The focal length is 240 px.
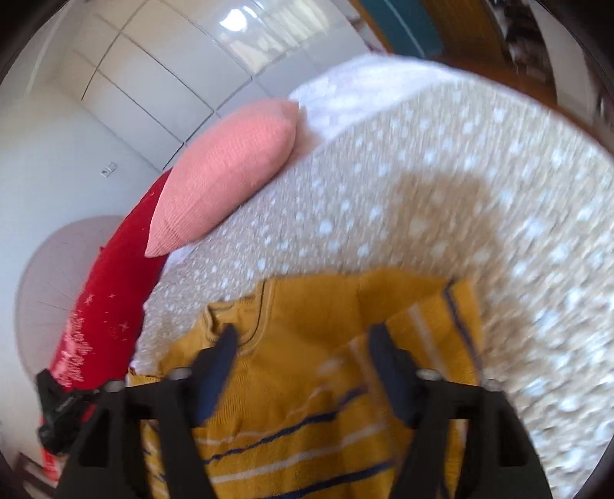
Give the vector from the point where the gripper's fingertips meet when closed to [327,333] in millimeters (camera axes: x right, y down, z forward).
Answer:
(18, 17, 42)

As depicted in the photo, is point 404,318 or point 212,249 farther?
point 212,249

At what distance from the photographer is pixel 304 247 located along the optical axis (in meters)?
0.251

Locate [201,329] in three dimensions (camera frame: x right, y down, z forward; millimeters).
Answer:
(-141, 94, 297)

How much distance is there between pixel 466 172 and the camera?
16.3 centimetres

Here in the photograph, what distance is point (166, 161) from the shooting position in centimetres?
185.1

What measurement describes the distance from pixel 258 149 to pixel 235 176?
0.206 feet

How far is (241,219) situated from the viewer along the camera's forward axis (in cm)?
39.6

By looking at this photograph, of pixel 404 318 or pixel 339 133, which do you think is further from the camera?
pixel 339 133

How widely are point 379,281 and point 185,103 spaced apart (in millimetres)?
2100

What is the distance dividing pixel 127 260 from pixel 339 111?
686 mm

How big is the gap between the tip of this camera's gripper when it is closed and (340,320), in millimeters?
50

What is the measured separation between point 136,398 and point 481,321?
0.579ft

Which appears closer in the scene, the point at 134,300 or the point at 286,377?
the point at 286,377

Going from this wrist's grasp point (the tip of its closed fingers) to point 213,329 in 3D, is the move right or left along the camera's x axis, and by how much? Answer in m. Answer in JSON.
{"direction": "left", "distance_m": 0.117}

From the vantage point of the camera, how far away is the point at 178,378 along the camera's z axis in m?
0.072

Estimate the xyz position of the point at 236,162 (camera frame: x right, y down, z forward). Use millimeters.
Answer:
(-101, -154, 331)

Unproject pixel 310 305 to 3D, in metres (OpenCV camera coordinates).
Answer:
(0.006, 0.035, 0.192)

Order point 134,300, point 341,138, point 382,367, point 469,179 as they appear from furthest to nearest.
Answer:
point 134,300 → point 341,138 → point 469,179 → point 382,367

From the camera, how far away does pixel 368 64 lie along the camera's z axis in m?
0.530

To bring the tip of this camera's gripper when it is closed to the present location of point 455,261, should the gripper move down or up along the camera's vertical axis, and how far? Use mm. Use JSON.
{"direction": "up", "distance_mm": 37}

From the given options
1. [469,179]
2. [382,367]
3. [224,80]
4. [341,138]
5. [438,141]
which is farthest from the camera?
[224,80]

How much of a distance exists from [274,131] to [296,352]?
0.283 meters

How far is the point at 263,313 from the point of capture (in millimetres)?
218

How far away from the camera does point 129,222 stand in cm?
66.3

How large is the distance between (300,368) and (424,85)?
0.460 meters

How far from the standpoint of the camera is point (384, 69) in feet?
1.414
